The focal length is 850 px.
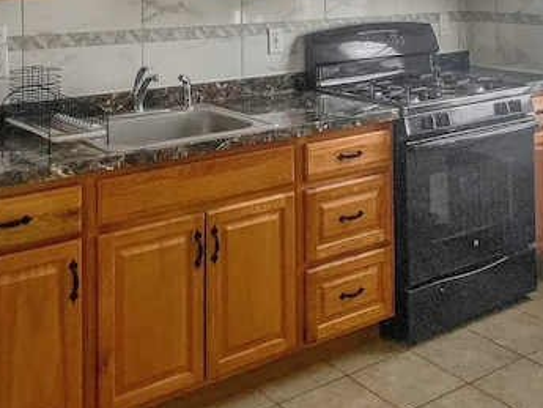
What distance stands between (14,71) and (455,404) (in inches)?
73.8

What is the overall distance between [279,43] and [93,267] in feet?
4.71

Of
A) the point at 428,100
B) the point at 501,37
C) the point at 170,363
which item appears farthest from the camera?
the point at 501,37

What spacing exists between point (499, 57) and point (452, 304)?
1389 millimetres

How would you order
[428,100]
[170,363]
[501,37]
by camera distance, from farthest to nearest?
[501,37]
[428,100]
[170,363]

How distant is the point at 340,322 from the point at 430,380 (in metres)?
0.38

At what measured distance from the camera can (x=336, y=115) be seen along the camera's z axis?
301 centimetres

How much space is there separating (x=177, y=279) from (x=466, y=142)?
1.33m

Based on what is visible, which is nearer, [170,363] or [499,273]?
[170,363]

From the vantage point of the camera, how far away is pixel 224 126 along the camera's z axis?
3119 mm

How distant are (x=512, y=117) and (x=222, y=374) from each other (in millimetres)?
1613

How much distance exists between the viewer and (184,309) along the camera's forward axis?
9.00 ft

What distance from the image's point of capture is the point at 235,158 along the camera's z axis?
108 inches

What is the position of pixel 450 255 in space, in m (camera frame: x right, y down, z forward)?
(0.72, 0.21, 3.37)

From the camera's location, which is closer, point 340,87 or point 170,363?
point 170,363

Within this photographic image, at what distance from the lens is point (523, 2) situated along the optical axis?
3.95m

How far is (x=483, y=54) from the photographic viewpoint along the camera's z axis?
165 inches

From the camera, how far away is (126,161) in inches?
98.1

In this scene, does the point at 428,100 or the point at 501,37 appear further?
the point at 501,37

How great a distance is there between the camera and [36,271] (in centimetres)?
242

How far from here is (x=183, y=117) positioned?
3.18 metres

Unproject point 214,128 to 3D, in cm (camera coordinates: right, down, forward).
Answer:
(-21, -28, 317)

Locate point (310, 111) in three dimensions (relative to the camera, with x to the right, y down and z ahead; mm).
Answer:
(146, -343, 3120)
